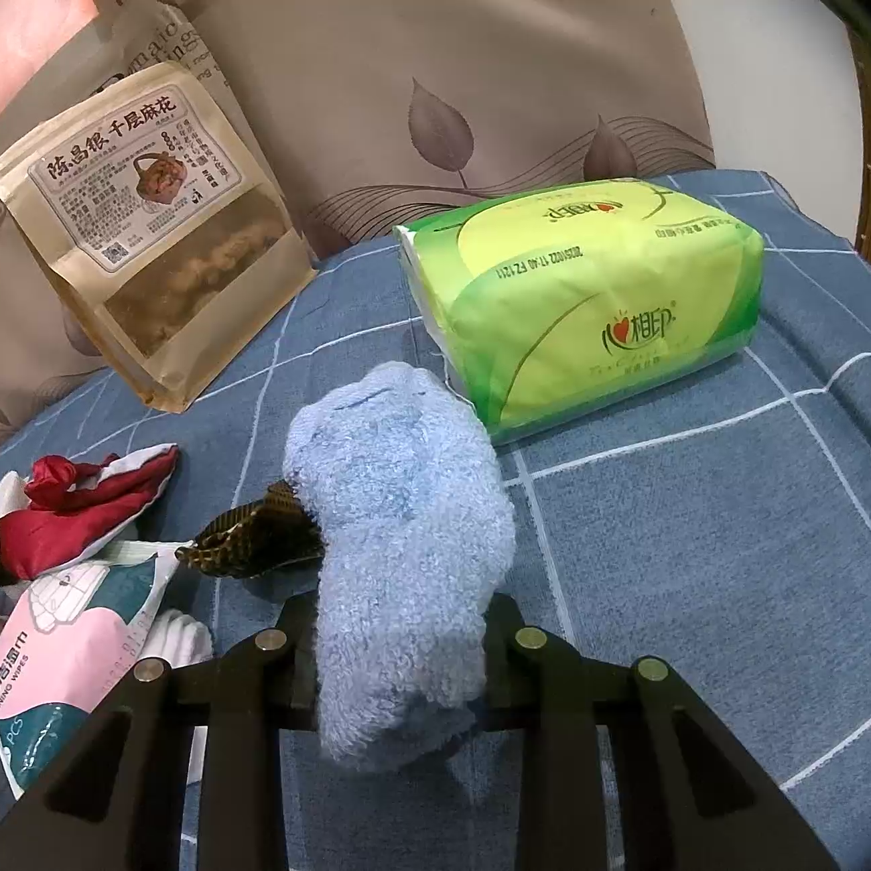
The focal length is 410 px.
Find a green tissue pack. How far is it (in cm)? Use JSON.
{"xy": [568, 301], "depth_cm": 11.1}
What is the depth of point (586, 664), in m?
0.071
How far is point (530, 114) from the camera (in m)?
0.251
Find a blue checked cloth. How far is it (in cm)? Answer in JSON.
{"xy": [743, 521], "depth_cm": 9.9}
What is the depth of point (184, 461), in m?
0.215
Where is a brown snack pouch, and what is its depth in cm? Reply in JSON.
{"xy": [143, 207], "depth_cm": 20.1}
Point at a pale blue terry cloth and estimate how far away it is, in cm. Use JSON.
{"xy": [393, 463], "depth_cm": 10.5}
